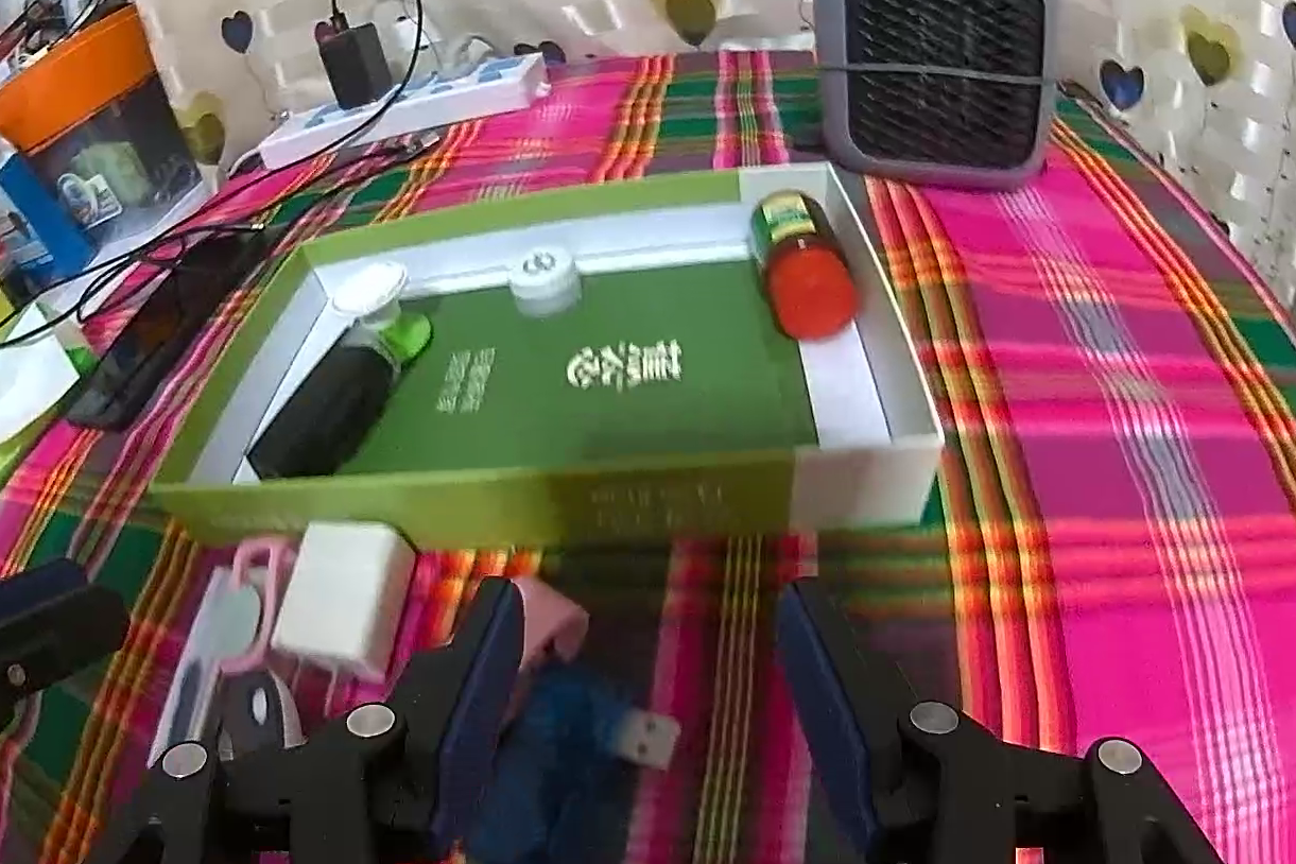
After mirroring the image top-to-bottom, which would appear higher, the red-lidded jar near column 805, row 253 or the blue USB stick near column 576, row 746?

the blue USB stick

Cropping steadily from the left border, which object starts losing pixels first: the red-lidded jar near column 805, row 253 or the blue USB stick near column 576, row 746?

the blue USB stick

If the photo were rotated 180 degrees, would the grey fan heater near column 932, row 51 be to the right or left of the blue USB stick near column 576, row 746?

left

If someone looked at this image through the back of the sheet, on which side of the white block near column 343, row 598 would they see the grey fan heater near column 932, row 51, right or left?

left

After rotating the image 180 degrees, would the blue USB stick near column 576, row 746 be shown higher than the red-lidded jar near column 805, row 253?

yes

